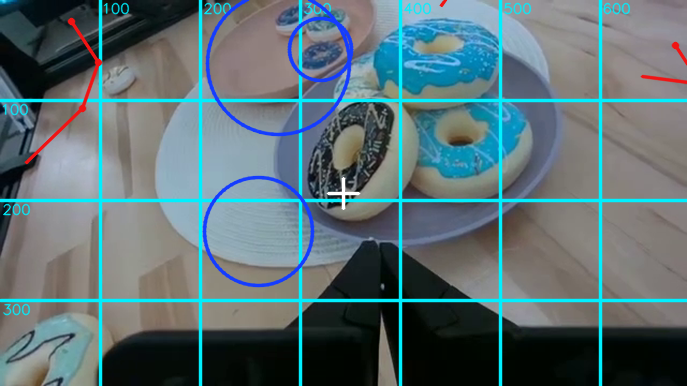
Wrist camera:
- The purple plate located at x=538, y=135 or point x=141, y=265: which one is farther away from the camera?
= point x=141, y=265
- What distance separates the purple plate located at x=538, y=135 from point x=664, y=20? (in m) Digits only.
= 0.169
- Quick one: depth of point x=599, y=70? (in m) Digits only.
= 0.259
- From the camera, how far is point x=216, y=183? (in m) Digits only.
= 0.299
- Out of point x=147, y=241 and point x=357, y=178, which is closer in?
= point x=357, y=178
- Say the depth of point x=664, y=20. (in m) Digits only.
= 0.271
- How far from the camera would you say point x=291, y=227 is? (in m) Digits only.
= 0.249
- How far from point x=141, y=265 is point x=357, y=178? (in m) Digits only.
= 0.191
